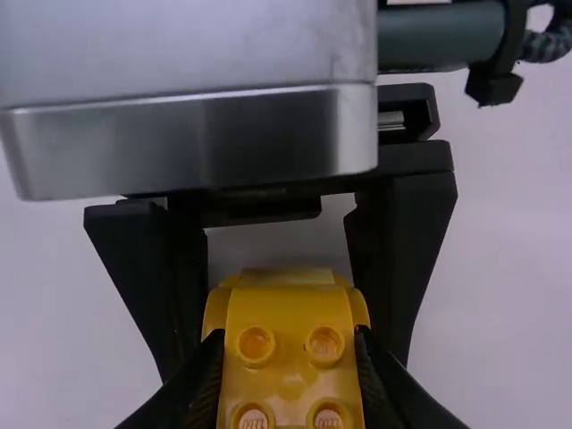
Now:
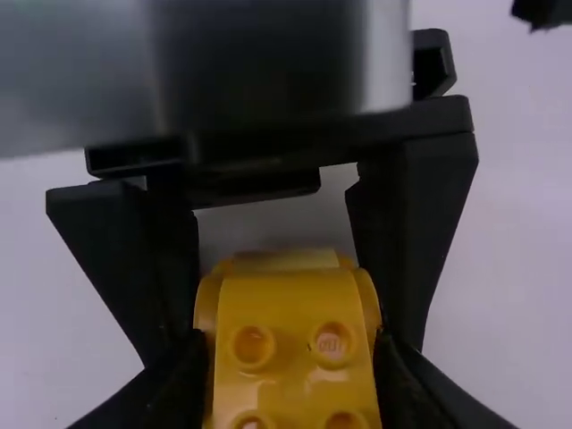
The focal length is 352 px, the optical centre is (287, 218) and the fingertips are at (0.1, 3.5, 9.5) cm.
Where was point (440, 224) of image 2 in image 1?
[421, 249]
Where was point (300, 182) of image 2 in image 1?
[303, 208]
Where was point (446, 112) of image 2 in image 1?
[429, 154]
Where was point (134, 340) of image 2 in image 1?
[148, 340]
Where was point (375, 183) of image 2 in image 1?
[369, 211]
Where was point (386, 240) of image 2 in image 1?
[376, 261]
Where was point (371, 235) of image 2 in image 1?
[364, 256]
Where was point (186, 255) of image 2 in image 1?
[199, 266]
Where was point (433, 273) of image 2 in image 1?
[417, 292]
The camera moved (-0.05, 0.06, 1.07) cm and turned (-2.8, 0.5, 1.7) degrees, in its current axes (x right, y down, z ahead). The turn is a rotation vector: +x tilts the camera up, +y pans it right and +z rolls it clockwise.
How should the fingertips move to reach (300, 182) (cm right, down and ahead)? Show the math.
Same point in image 1: (303, 208)
Lens distortion: small
Corrected for the turn = (303, 208) rotated by (2.8, -0.5, -1.7) degrees = (299, 190)
Disparity in y = 190 - 182 = 8 px, too small to triangulate
Depth ≈ 12.1 cm
Right of the camera = (x - centre x) · depth / focal length = (300 - 287) · 12.1 / 352 = 0.4 cm
Down from the camera = (y - centre y) · depth / focal length = (182 - 218) · 12.1 / 352 = -1.2 cm
Offset = (right, down, depth) - fingertips = (0.4, -1.2, 12.1) - (0.1, 3.5, 9.5) = (0.3, -4.7, 2.6) cm
Between the fingers? no
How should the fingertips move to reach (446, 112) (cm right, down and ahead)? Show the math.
Same point in image 1: (429, 154)
Lens distortion: small
Corrected for the turn = (429, 154) rotated by (2.8, -0.5, -1.7) degrees = (425, 132)
Disparity in x = 425 - 446 = -21 px
Pixels from centre = 425 - 287 = 138 px
Depth = (focal length · move right - pixels from centre · move ahead) / disparity = (352 · (-0.05) - 138 · 1.07) / (-21) = (-17.6 - 147.66) / (-21) = -165.26 / (-21) = 7.9 cm
Right of the camera = (x - centre x) · depth / focal length = (446 - 287) · 7.9 / 352 = 3.6 cm
Down from the camera = (y - centre y) · depth / focal length = (112 - 218) · 7.9 / 352 = -2.4 cm
Offset = (right, down, depth) - fingertips = (3.6, -2.4, 7.9) - (0.1, 3.5, 9.5) = (3.5, -5.9, -1.6) cm
Between the fingers? no
